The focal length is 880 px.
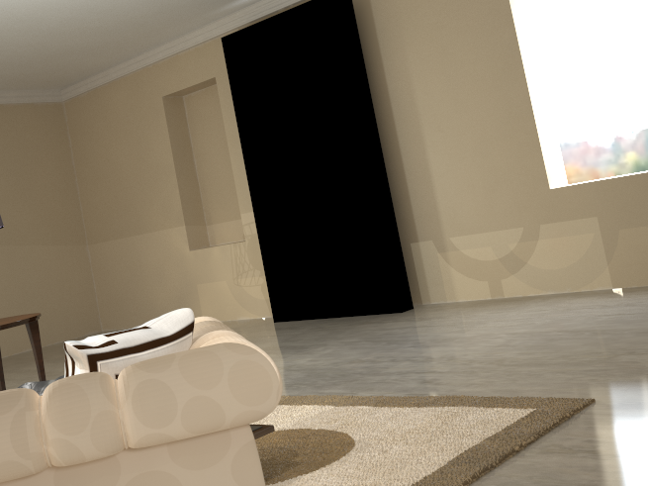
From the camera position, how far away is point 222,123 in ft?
23.8

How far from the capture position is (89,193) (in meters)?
8.26

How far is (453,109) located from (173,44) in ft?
8.95

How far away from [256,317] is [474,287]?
203 centimetres

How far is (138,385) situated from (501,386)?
6.91ft

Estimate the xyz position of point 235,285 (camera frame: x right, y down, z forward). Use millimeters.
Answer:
(-708, 337, 7090)

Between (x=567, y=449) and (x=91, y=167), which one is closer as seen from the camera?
(x=567, y=449)

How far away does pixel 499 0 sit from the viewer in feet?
17.0

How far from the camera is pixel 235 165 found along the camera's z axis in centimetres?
689

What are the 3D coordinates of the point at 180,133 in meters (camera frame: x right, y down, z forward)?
(-1.24, -0.94, 7.47)

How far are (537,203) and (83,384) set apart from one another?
13.9 feet

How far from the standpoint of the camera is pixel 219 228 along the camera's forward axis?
747 centimetres

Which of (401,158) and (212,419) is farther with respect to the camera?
(401,158)

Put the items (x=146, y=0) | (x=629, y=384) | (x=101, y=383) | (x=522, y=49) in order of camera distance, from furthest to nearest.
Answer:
(x=146, y=0) > (x=522, y=49) > (x=629, y=384) > (x=101, y=383)

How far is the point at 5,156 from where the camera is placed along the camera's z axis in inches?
308

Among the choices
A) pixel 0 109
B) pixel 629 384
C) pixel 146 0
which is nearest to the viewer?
pixel 629 384

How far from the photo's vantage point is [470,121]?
5454mm

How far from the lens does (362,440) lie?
280 centimetres

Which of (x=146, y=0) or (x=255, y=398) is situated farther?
(x=146, y=0)

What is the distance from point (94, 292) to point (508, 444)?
6.50 m

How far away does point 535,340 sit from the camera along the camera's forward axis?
157 inches

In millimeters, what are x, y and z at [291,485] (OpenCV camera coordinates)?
(-91, 657, 2485)

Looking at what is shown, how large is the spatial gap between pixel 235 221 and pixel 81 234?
1.90 m
